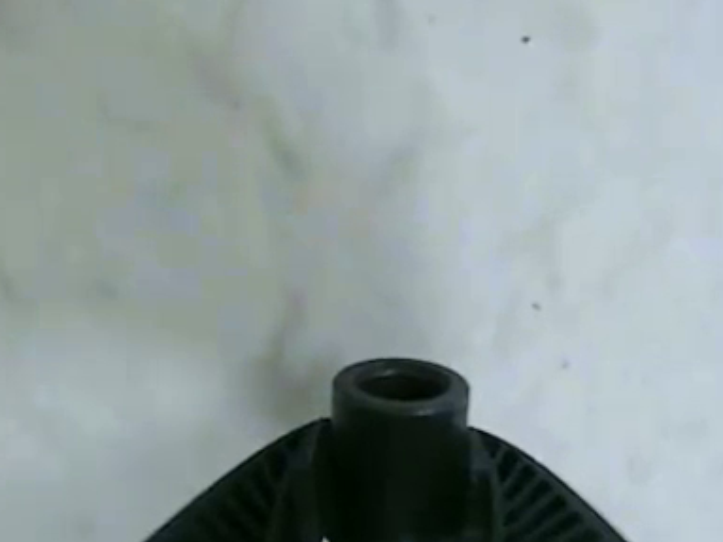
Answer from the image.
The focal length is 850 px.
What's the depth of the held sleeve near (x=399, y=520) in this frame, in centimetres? Roughly 11.3 centimetres.
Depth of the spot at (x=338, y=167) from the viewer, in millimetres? Roughly 131 millimetres.
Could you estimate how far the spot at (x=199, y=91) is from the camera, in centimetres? Roughly 12.9 centimetres.
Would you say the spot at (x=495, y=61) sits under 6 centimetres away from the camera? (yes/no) No.
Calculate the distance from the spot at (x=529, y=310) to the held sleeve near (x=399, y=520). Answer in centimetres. Roughly 4.1 centimetres.
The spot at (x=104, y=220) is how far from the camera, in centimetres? Roughly 13.4 centimetres.
